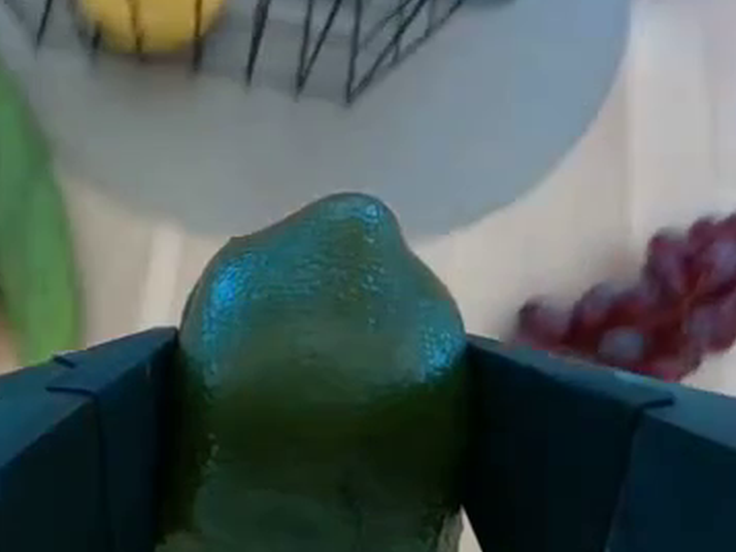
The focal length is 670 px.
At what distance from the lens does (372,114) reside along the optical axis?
341mm

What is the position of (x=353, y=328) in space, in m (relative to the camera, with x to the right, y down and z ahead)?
(-0.002, 0.007, 0.091)

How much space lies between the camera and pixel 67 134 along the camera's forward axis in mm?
292

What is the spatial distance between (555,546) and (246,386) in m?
0.041

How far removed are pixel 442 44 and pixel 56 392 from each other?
1.108 feet

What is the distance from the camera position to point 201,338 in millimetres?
92

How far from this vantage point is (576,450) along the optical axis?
77 millimetres

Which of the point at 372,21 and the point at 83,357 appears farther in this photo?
the point at 372,21

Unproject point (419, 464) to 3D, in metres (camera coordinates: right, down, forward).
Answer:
(0.006, 0.025, 0.093)

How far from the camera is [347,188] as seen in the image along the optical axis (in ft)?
1.080

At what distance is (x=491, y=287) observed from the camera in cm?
34.1

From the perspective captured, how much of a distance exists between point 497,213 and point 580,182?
52 millimetres

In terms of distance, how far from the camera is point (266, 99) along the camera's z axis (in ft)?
1.071

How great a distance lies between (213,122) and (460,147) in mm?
127

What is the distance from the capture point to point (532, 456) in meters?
0.085

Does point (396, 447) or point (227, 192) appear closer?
point (396, 447)

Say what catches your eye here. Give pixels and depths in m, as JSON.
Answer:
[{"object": "avocado", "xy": [314, 412], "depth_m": 0.090}]

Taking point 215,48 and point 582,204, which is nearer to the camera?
point 215,48
